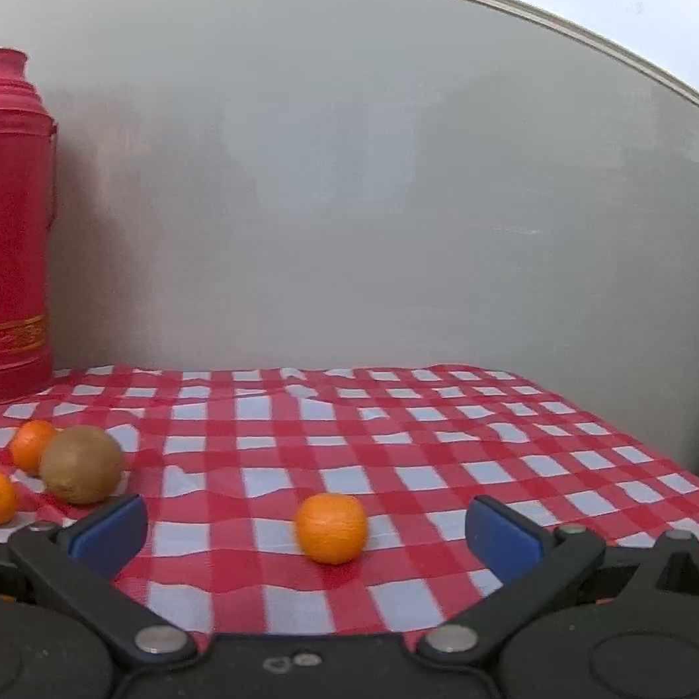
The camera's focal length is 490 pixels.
Q1. To stop the lone tangerine located at [331, 527] from being pushed sideways into the kiwi, which side of the lone tangerine located at [331, 527] should a stopper go on, right or left, as the camera sees it?
A1. left

Q2. To reach the kiwi from the image centre, should the gripper move away from or towards the image's left edge?
A2. towards

